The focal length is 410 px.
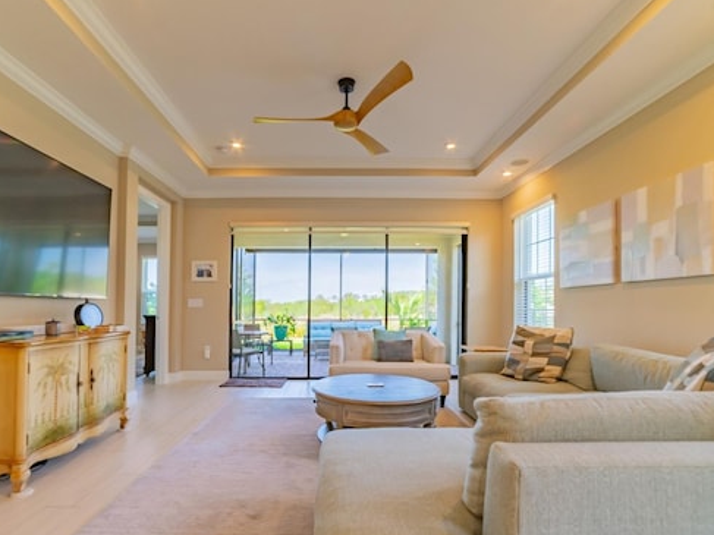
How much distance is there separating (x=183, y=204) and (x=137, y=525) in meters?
4.76

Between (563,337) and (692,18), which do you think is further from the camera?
(563,337)

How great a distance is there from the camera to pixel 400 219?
6.14 metres

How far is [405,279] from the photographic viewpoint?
6470 millimetres

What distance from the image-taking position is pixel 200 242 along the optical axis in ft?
19.3

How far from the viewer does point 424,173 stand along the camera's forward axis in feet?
18.2

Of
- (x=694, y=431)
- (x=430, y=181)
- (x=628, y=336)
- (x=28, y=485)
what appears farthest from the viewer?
(x=430, y=181)

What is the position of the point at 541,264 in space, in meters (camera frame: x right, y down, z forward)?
(2.17, -0.03, 5.18)

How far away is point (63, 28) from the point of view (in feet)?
7.50

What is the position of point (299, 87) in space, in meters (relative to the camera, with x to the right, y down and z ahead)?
(-0.50, -1.52, 3.44)

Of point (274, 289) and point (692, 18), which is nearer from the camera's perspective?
point (692, 18)

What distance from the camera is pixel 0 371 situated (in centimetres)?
219

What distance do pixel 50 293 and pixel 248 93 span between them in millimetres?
2298

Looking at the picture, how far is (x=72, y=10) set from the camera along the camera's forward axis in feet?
7.58

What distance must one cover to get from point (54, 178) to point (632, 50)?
4102 mm

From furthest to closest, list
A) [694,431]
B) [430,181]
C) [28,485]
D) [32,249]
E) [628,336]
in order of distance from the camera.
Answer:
[430,181] > [628,336] > [32,249] > [28,485] > [694,431]

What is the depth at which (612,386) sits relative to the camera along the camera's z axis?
3173mm

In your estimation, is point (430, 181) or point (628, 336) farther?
point (430, 181)

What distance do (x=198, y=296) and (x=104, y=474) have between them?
3.55 meters

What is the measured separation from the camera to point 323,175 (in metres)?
5.35

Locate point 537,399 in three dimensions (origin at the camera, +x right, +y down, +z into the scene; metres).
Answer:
(0.55, 0.41, 1.33)

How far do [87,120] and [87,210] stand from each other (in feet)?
2.59

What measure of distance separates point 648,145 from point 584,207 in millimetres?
888
